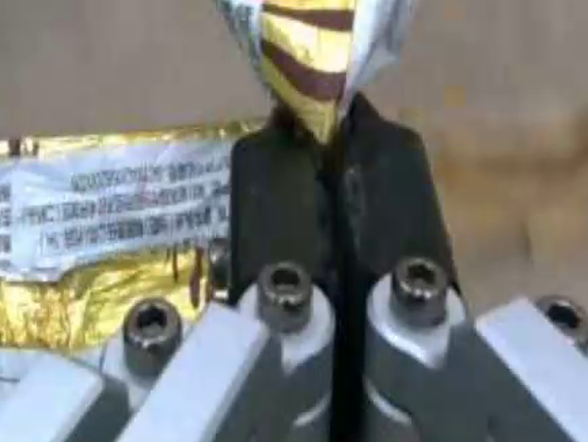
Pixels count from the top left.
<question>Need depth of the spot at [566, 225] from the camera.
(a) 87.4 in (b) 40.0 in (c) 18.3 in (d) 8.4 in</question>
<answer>c</answer>
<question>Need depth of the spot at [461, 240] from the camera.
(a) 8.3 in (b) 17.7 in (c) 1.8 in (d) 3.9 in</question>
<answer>b</answer>
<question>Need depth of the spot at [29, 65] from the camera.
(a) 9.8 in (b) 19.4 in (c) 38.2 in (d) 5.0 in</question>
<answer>b</answer>
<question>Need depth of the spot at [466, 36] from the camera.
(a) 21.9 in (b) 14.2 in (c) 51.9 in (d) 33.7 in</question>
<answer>a</answer>
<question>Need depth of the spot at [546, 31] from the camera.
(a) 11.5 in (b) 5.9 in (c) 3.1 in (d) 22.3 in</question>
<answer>d</answer>
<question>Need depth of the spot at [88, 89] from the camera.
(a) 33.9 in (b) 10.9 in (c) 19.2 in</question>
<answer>c</answer>
